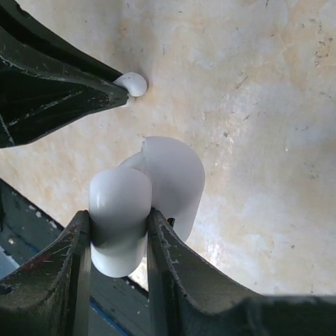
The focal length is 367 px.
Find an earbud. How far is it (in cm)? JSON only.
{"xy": [134, 84], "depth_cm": 24.1}
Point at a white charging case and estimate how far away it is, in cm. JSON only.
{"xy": [149, 189], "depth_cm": 13.1}
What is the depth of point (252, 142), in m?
0.201
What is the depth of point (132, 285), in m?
0.327
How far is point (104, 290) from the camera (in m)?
0.362
